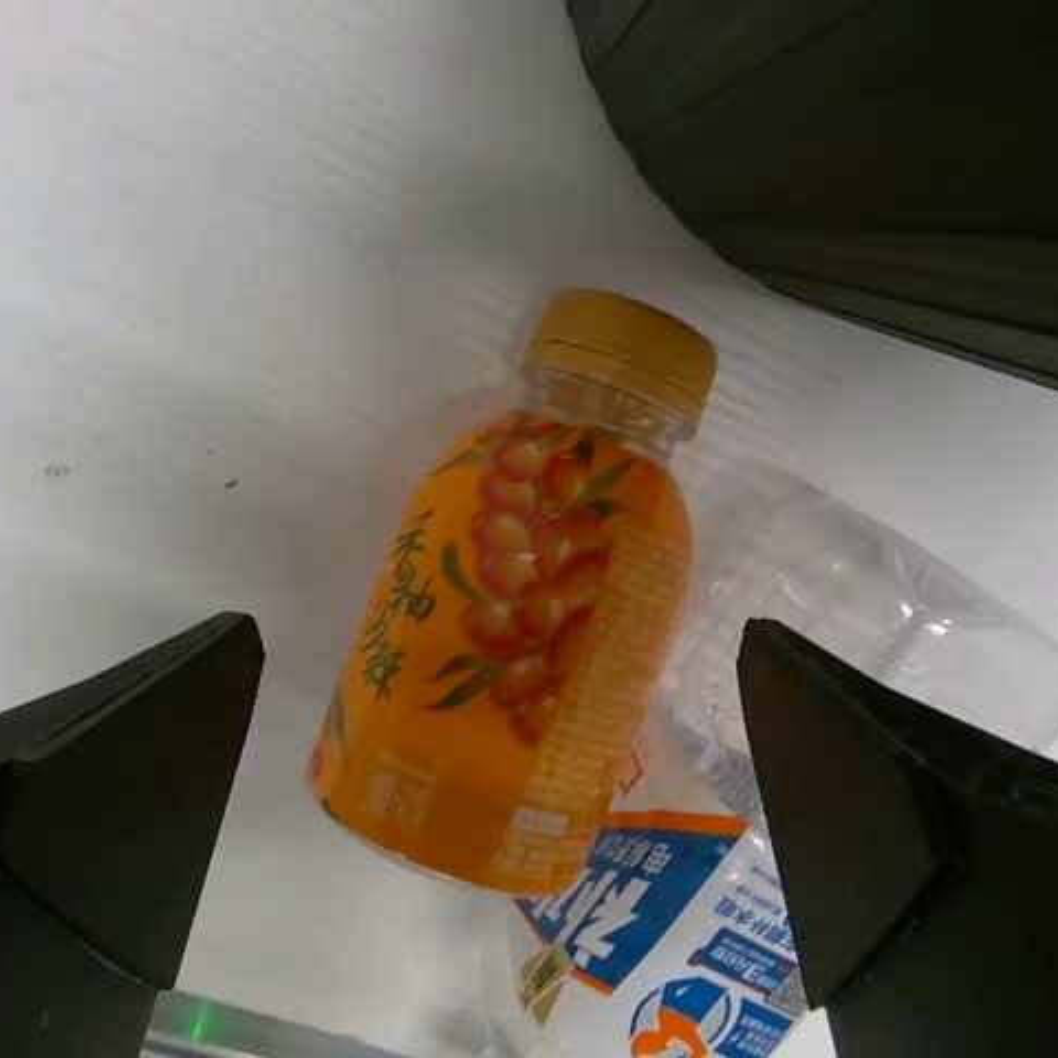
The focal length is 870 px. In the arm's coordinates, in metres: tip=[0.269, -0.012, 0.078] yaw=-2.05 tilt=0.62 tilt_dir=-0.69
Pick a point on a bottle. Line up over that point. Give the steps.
Bottle: at (505, 660)
Spot straight below the gripper: (489, 617)
Offset right in the image ≈ 0.003 m
Offset up in the image ≈ -0.008 m
Image right, in the arm's axes = (cos(yaw), sin(yaw)) = (cos(-2.05), sin(-2.05)) = (-0.461, -0.887)
Image up, in the arm's axes = (-sin(yaw), cos(yaw)) = (0.887, -0.461)
Move = offset right * image right + offset up * image up = 0.003 * (-0.461, -0.887) + (-0.008) * (0.887, -0.461) = (-0.008, 0.001) m
New position = tip + move = (0.269, -0.012) + (-0.008, 0.001) = (0.261, -0.011) m
Length of the move = sqrt((-0.008)^2 + 0.001^2) = 0.008 m
Lined up before moving (within 0.02 m)? 0.008 < 0.02, so yes
